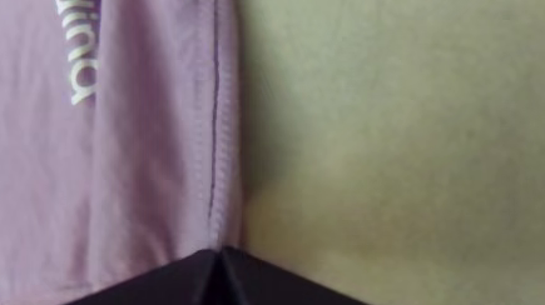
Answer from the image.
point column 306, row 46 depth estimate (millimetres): 129
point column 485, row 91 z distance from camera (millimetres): 114
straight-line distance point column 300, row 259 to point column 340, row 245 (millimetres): 12
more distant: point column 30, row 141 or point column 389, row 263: point column 30, row 141
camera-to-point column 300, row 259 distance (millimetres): 124
